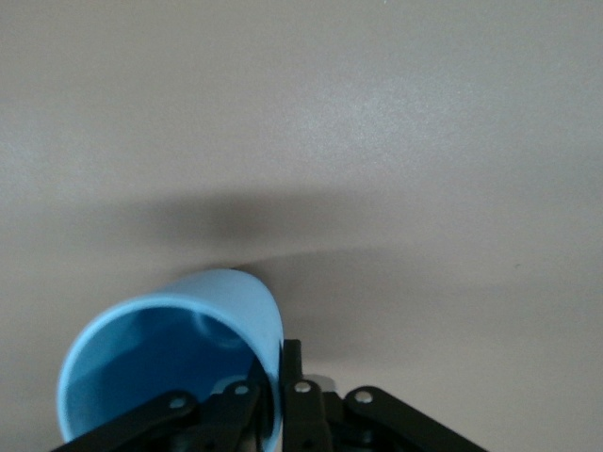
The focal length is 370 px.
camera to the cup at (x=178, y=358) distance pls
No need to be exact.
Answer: roughly 0.19m
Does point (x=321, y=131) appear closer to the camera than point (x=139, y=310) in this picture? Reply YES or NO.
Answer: NO
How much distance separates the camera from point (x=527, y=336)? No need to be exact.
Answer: roughly 0.22m
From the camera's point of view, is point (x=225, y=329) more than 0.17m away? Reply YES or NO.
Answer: YES
